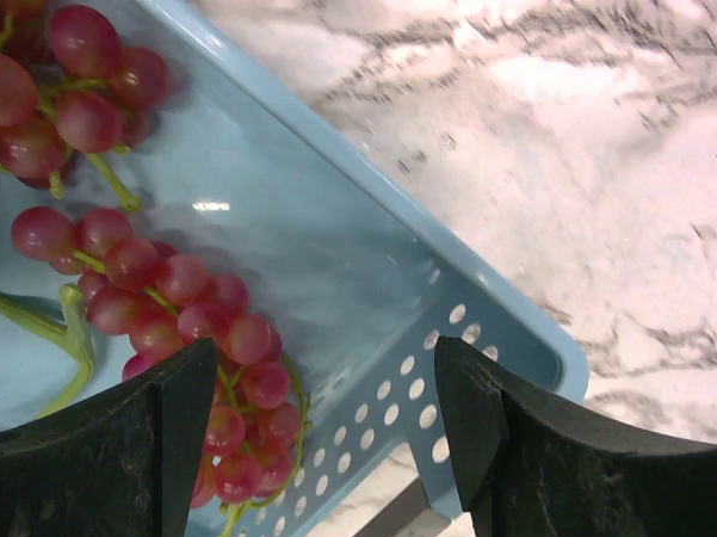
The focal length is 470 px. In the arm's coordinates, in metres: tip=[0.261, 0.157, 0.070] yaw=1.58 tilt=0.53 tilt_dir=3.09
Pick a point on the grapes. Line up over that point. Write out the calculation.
Grapes: at (178, 286)
Spot straight below the gripper: (323, 287)
Error right in the picture ≈ -0.053 m
Error up in the picture ≈ 0.010 m
Picture right, in the arm's axes = (cos(yaw), sin(yaw)) = (cos(1.58), sin(1.58)) = (-0.009, 1.000)
Picture up, in the arm's axes = (-sin(yaw), cos(yaw)) = (-1.000, -0.009)
Move = error right × picture right + error up × picture up = -0.053 × (-0.009, 1.000) + 0.010 × (-1.000, -0.009) = (-0.010, -0.053) m
Target = tip + move = (0.261, 0.157) + (-0.010, -0.053) = (0.251, 0.104) m
Distance to move = √((-0.010)² + (-0.053)²) = 0.054 m
Already lined up (within 0.02 m)? 0.054 ≥ 0.02, so no
